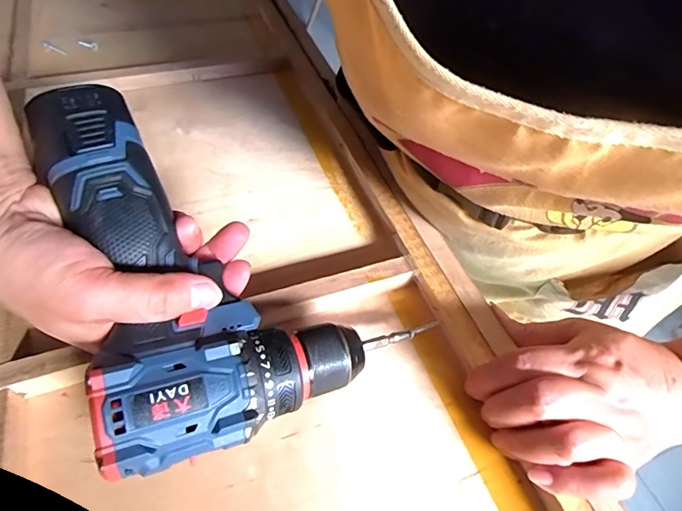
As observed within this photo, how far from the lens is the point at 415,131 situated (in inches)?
7.17

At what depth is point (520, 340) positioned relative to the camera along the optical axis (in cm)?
28.5

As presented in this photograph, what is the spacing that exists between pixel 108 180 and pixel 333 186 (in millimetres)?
198

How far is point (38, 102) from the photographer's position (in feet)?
0.759

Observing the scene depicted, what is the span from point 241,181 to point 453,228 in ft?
0.595

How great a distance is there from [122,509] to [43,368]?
0.091 m

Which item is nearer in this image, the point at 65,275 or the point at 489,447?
the point at 65,275

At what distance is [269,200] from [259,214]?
0.017 m

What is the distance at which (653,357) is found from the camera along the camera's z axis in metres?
0.261

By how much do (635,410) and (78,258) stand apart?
28.6cm

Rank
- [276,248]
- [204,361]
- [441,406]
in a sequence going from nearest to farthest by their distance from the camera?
1. [204,361]
2. [441,406]
3. [276,248]

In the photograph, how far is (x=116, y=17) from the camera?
55.0 cm

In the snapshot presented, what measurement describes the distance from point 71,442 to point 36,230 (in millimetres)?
123

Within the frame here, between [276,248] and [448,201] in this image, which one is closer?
[448,201]

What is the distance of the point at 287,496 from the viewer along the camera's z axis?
0.238 meters

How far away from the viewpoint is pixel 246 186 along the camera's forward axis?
376mm

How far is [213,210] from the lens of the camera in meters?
0.360

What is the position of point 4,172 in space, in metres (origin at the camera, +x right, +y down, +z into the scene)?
(-0.162, -0.040, 0.215)

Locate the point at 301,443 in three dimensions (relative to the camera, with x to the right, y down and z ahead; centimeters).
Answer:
(-2.2, 10.7, 25.5)

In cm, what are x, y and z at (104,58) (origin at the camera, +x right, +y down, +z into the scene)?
(-25.4, -21.2, 48.1)

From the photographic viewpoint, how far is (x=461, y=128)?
6.36 inches

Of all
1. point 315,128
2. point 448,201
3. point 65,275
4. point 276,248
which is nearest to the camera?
point 65,275

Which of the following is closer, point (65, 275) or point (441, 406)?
point (65, 275)
